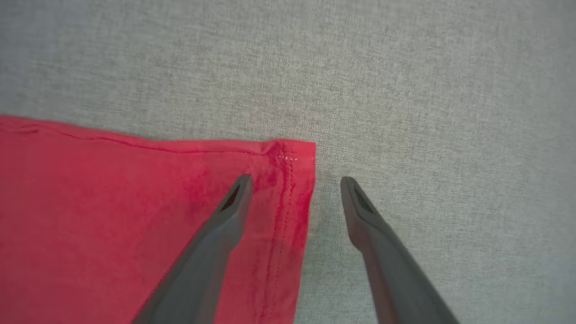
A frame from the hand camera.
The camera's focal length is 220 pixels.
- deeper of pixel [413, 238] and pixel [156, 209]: pixel [413, 238]
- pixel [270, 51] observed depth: 4.5 in
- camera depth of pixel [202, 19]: 4.3 in
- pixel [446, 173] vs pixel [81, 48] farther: pixel [446, 173]
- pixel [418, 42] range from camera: 5.0 in
